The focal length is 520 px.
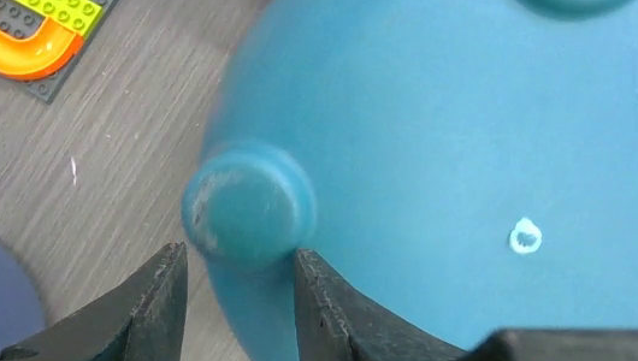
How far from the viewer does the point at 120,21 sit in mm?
454

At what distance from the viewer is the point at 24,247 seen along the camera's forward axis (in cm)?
40.7

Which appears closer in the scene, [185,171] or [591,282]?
[591,282]

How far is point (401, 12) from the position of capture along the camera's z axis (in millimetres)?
137

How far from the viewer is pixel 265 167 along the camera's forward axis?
0.136 m

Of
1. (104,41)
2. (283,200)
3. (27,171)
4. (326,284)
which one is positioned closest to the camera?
(326,284)

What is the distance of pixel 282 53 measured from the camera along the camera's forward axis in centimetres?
14.3

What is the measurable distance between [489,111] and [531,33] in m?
0.021

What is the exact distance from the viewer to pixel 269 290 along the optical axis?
0.150 m

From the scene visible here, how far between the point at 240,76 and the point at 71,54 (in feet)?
1.131

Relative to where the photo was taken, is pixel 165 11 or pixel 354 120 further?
pixel 165 11

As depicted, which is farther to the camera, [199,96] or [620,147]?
[199,96]

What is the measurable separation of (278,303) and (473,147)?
0.225ft

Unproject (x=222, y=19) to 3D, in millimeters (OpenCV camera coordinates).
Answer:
(-88, -145, 465)

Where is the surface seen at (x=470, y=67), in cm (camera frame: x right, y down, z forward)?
(3.8, -2.9, 13.9)

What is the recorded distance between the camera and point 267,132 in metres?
0.144

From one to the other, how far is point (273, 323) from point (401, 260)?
42mm

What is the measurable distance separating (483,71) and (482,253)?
48 millimetres

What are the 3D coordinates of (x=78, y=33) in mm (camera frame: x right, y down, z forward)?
(-208, -128, 428)

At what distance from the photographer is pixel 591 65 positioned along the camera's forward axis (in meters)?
0.140

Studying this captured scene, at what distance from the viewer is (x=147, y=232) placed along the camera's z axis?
42.2cm

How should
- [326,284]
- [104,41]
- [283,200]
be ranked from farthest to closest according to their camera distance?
[104,41], [283,200], [326,284]
